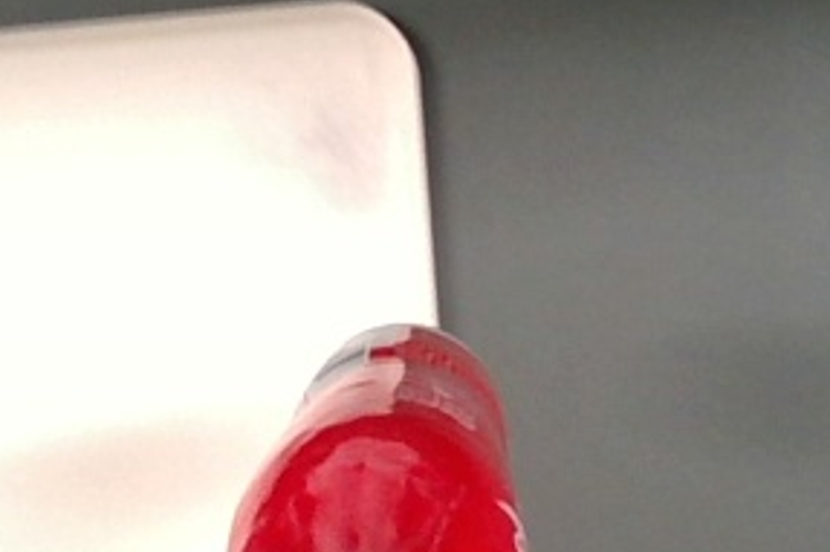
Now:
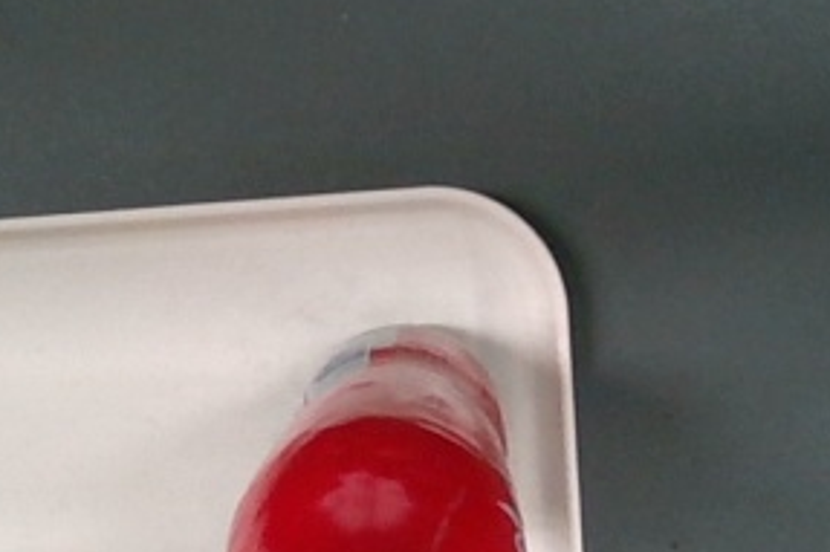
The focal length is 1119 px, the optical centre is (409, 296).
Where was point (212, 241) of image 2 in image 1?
[209, 41]
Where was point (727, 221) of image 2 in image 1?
[516, 26]
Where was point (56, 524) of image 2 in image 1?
[119, 214]
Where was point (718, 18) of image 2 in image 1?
out of view
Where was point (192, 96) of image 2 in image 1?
out of view
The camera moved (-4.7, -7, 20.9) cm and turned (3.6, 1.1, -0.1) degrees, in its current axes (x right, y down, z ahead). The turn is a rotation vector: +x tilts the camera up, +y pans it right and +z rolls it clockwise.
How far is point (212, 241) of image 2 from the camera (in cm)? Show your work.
In image 1: (209, 41)
Lens distortion: small
Corrected for the turn = (209, 41) rotated by (-3.6, -1.1, 0.1) degrees = (190, 113)
Shift in y = 113 - 241 = -128 px
Pixels from centre = 113 - 296 = -183 px
Depth = (focal length · move down - pixels from centre · move ahead) / shift = (1119 · (-7) - (-183) · 20.9) / (-128) = (-7833 - (-3824.7)) / (-128) = -4008.3 / (-128) = 31.3 cm
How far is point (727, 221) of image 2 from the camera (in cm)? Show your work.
In image 1: (516, 26)
Lens distortion: small
Corrected for the turn = (516, 26) rotated by (-3.6, -1.1, 0.1) degrees = (494, 100)
Shift in x = 494 - 727 = -233 px
Pixels from centre = 494 - 409 = 85 px
Depth = (focal length · move right - pixels from centre · move ahead) / shift = (1119 · (-4.7) - 85 · 20.9) / (-233) = (-5259.3 - 1776.5) / (-233) = -7035.8 / (-233) = 30.2 cm
